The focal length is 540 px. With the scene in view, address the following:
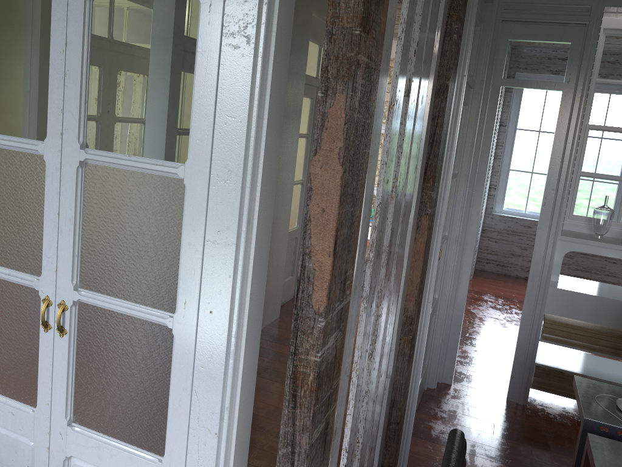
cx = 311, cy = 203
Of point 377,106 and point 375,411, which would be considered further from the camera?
point 375,411

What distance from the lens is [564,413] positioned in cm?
367

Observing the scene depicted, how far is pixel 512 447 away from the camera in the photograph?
10.5 feet

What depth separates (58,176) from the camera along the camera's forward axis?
162cm

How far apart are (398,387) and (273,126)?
4.81 feet

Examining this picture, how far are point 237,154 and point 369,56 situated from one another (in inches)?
18.8

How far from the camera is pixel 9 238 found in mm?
1740

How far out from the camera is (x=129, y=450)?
1640mm

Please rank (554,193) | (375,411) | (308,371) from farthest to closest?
(554,193) → (375,411) → (308,371)

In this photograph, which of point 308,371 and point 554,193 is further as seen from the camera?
point 554,193

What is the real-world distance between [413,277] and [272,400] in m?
1.61

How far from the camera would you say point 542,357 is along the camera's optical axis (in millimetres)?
3785

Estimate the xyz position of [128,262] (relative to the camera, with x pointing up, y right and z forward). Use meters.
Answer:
(-0.17, -0.53, 1.58)

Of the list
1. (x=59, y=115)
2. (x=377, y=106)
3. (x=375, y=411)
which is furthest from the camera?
(x=375, y=411)

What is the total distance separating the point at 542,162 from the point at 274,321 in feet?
14.6

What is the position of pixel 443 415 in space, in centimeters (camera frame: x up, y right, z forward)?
(-136, 85, 347)

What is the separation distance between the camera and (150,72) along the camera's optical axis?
1.48 metres

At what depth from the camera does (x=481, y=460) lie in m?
3.03

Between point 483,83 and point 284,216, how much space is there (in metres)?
1.94

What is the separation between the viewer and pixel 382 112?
1396 mm

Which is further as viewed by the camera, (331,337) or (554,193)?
(554,193)

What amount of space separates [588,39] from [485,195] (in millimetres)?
3434

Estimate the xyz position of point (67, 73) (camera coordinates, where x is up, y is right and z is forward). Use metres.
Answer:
(0.38, -0.71, 1.56)
